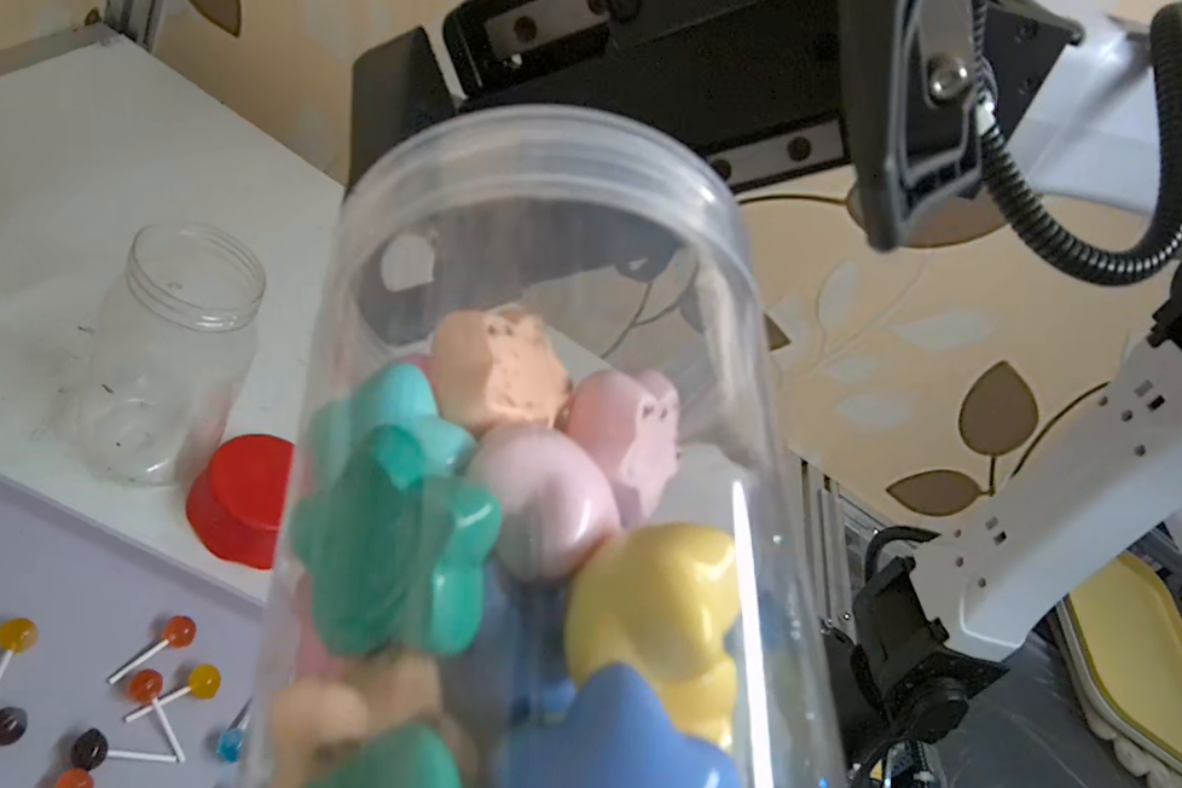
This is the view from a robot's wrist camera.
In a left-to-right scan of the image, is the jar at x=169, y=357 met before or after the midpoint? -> before
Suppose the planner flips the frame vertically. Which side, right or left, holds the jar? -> left
